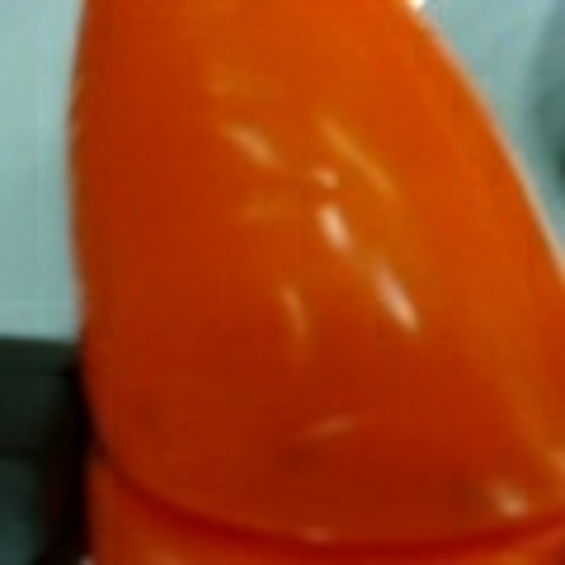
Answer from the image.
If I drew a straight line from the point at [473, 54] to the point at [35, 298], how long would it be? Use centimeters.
roughly 19 centimeters
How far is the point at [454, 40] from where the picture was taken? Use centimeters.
roughly 27 centimeters
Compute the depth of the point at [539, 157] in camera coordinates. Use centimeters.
roughly 30 centimeters
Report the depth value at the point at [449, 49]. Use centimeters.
roughly 27 centimeters
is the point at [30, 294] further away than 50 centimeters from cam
nope
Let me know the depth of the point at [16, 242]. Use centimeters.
roughly 27 centimeters
